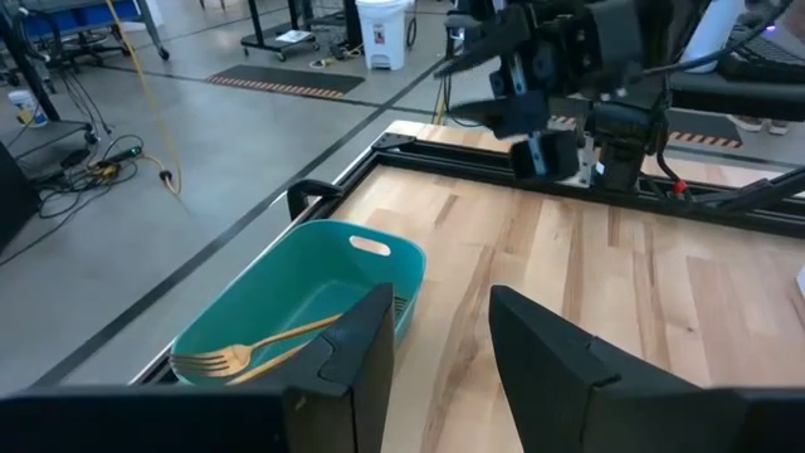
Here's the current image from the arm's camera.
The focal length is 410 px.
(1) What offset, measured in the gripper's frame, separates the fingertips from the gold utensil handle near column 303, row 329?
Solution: 0.101 m left, 0.148 m down, 0.210 m forward
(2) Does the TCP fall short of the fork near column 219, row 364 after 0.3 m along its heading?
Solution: no
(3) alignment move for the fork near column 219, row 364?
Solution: 0.155 m left, 0.149 m down
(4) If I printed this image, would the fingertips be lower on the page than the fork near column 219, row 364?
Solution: no
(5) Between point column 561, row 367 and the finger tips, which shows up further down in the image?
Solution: point column 561, row 367
